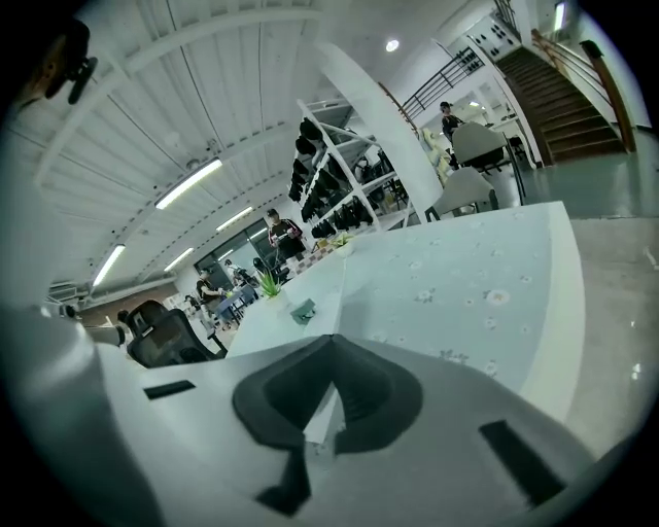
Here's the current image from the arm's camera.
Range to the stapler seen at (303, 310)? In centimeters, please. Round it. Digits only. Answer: 27
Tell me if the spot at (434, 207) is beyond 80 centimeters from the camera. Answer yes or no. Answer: Yes.
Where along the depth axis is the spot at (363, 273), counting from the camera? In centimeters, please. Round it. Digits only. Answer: 35
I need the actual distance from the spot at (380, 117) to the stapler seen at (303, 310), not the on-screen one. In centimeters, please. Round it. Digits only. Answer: 160
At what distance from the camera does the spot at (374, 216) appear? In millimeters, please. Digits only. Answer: 1251
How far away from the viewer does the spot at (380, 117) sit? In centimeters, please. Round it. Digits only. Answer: 105
